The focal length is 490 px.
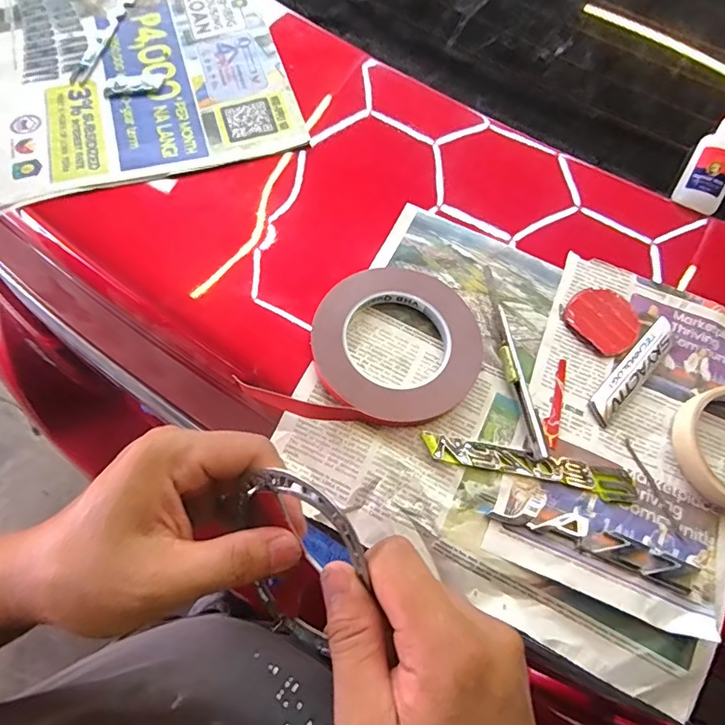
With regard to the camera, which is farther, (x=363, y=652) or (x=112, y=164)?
(x=112, y=164)

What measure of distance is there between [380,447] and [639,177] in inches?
14.37

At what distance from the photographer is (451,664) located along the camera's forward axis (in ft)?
0.574

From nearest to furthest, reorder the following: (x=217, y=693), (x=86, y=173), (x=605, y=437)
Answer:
1. (x=217, y=693)
2. (x=605, y=437)
3. (x=86, y=173)

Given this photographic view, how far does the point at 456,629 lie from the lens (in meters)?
0.182

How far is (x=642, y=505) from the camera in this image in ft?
1.116

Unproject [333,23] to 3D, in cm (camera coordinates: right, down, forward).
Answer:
(-3.1, -36.3, 52.3)

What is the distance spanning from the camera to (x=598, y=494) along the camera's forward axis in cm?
33.8

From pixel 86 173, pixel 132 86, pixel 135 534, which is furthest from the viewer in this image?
pixel 132 86

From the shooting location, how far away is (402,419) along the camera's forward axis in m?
0.339

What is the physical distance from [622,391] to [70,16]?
0.641 meters

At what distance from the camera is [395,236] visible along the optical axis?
0.418 metres

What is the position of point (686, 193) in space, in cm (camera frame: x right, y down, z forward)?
(29.3, -15.3, 44.2)

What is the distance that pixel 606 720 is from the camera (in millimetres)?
586

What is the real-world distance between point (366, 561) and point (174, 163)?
384 millimetres

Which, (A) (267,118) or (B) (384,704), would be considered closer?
(B) (384,704)

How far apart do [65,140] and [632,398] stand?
1.720 ft

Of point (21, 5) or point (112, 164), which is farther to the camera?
point (21, 5)

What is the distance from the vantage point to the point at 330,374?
0.346 meters

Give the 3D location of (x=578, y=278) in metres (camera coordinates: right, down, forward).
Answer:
(0.181, -0.070, 0.409)

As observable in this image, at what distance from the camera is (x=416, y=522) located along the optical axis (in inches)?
12.65

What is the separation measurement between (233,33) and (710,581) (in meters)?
0.629

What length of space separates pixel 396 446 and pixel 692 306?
278 mm
